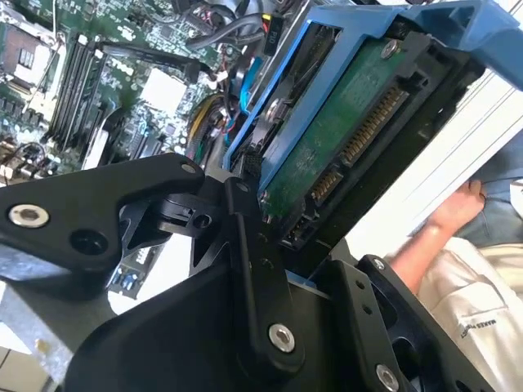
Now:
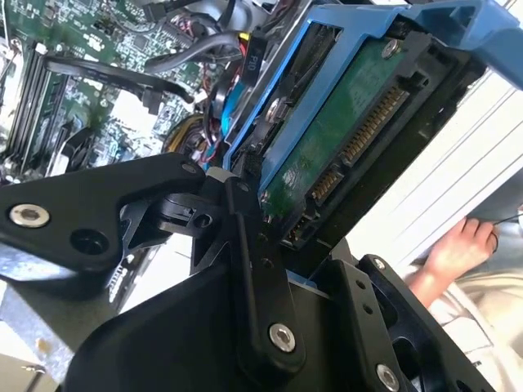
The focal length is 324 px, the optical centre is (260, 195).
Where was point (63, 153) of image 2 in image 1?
[104, 128]
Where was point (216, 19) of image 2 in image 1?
[233, 9]
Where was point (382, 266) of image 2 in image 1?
on the gripper
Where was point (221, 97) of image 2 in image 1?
[241, 75]
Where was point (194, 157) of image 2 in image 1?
[213, 134]
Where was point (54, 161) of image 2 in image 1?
[96, 136]
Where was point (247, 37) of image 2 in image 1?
[268, 18]
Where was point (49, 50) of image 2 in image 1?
[89, 41]
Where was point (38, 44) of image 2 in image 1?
[81, 36]
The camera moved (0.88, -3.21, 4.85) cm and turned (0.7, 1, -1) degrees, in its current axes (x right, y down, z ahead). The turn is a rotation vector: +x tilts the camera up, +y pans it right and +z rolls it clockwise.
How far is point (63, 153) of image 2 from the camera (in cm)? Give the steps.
Same point in image 1: (104, 128)
Lens distortion: small
With the camera's turn undone = (104, 128) rotated by (-0.7, -1, 1) degrees = (99, 129)
Shift in x = 99 - 63 = 36 px
Pixels from centre = 99 - 260 = -161 px
Depth = (focal length × move right - pixels from centre × move ahead) / shift = (324 × 0.88 - (-161) × 4.85) / 36 = (285.12 - (-780.85)) / 36 = 1065.97 / 36 = 29.6 cm
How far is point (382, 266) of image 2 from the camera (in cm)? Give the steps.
Same point in image 1: it moves with the camera, so can't triangulate
Depth ≈ 11.7 cm
